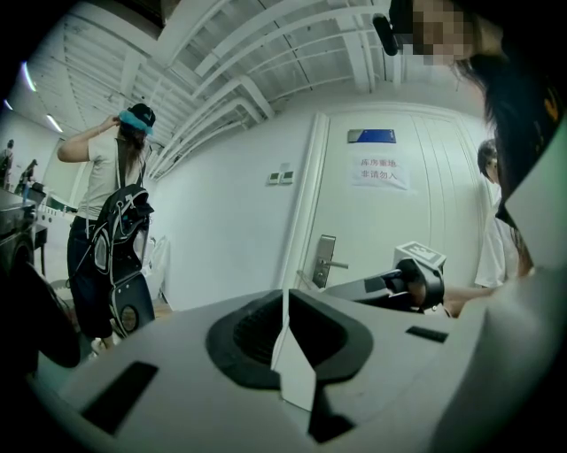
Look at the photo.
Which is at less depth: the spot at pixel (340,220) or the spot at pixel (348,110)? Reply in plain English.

Out of the spot at pixel (340,220) and the spot at pixel (348,110), closest to the camera is the spot at pixel (340,220).

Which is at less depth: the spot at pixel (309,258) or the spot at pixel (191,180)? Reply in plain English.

Out of the spot at pixel (309,258) and the spot at pixel (191,180), closest to the camera is the spot at pixel (309,258).

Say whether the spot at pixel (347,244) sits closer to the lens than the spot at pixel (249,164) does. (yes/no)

Yes

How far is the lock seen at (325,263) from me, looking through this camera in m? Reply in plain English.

The distance from the camera to the lock seen at (325,263) is 0.590 meters.

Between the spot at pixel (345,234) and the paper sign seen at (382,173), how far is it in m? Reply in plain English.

The vector from the paper sign seen at (382,173) to the spot at pixel (345,234) has a length of 0.375 meters.

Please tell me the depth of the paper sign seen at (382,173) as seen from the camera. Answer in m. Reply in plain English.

The camera is separated from the paper sign seen at (382,173) by 0.567 meters.

